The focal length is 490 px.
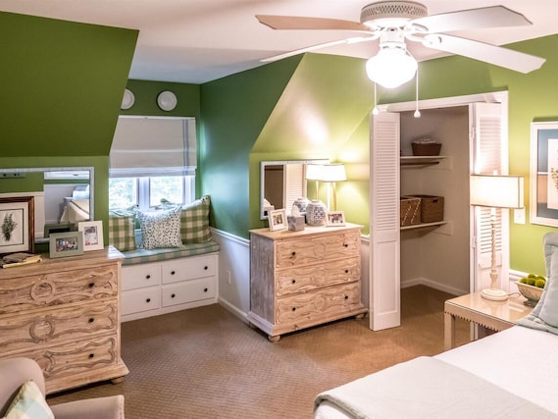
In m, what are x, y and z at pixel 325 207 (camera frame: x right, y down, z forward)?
(0.44, -0.02, 4.67)

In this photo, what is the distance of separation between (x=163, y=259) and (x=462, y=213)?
10.3ft

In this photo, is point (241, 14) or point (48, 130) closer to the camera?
point (241, 14)

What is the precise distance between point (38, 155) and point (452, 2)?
292 cm

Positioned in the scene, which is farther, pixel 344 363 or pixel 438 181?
pixel 438 181

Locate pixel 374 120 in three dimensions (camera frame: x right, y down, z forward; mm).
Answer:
(810, -759, 4129)

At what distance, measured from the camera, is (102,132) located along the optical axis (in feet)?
11.7

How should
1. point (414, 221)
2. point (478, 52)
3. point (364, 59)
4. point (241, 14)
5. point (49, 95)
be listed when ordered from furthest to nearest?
point (414, 221) > point (364, 59) > point (49, 95) > point (241, 14) > point (478, 52)

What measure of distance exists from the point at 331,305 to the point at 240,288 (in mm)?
908

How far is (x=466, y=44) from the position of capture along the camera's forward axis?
204 centimetres

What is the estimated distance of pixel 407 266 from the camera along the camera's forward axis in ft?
18.6

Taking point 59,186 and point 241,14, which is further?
point 59,186

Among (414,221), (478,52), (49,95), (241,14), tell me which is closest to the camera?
(478,52)

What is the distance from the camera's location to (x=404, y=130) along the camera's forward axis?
5.47 metres

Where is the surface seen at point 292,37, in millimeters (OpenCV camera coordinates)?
(89, -1108, 3136)

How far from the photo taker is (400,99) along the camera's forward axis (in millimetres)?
4323

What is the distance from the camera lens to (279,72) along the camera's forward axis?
12.9 feet

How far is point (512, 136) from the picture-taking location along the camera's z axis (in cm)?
345

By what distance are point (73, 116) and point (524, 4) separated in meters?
2.84

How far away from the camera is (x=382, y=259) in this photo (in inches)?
169

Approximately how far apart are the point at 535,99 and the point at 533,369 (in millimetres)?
1906

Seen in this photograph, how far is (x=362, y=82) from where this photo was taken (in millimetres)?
4274

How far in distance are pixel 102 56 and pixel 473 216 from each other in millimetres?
2726
